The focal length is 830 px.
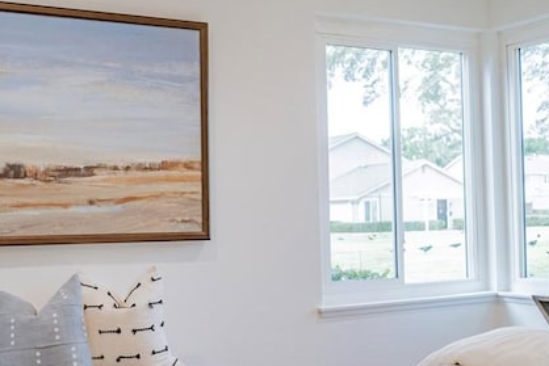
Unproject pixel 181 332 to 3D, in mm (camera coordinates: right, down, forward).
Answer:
(-430, 695, 3840)

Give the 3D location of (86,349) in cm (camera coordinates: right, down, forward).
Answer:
(-74, 66, 326)

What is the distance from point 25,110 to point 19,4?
0.45 metres

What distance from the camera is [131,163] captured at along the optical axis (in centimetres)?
374

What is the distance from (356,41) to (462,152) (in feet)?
3.13

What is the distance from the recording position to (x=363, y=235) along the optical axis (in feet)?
14.9

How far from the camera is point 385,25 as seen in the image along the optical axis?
15.2ft

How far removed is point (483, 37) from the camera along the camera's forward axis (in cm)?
494

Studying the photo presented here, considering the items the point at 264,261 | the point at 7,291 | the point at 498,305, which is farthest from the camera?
the point at 498,305

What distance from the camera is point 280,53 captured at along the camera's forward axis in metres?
4.23

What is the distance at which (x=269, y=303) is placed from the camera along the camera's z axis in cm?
412

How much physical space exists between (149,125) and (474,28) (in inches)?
83.7

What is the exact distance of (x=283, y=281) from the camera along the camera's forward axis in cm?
417

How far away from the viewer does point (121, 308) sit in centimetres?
348

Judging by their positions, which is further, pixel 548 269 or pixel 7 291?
pixel 548 269

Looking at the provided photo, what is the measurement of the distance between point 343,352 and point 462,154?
142 cm

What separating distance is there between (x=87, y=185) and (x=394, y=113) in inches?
73.0

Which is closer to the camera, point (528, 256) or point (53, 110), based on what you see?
point (53, 110)

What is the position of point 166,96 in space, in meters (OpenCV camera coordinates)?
(-0.50, -0.40, 3.84)

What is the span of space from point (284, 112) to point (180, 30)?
0.68m

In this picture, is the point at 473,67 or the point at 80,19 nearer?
the point at 80,19

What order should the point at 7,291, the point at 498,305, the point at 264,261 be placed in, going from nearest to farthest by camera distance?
the point at 7,291 → the point at 264,261 → the point at 498,305

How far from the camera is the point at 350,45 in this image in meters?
4.55
